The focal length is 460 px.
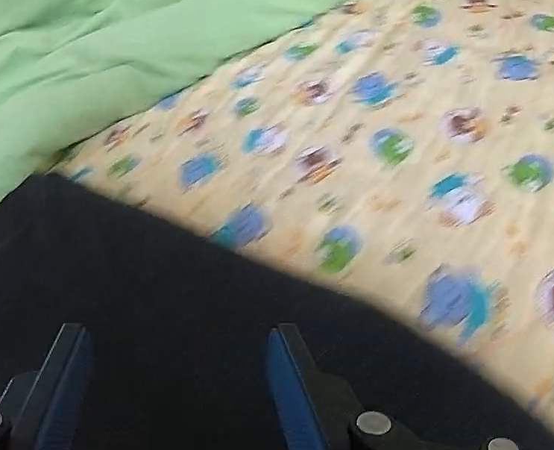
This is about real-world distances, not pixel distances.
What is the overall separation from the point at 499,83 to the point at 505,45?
41 mm

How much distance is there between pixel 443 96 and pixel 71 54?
356 millimetres

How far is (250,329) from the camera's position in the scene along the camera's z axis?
7.73 inches

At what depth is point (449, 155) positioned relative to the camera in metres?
0.24

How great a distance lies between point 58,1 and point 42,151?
0.24m

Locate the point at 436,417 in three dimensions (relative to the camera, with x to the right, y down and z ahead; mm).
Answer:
(59, 66, 144)

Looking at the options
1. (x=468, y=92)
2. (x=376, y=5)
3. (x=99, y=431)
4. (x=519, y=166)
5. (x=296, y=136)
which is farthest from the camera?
(x=376, y=5)

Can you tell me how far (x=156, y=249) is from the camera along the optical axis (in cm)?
23.8

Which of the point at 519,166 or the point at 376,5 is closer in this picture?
the point at 519,166

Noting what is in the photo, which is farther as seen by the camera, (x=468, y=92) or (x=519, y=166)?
(x=468, y=92)

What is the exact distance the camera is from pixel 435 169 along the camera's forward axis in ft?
0.80

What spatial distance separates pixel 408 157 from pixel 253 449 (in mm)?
175

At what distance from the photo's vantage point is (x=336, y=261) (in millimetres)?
230

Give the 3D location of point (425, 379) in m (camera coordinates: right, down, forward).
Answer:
(0.056, 0.055, 0.155)

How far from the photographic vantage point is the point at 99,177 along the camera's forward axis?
1.162 feet

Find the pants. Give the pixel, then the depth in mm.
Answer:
(183, 321), 209 mm

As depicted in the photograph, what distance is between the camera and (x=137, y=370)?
0.658 ft

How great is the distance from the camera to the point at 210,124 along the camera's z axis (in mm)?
352
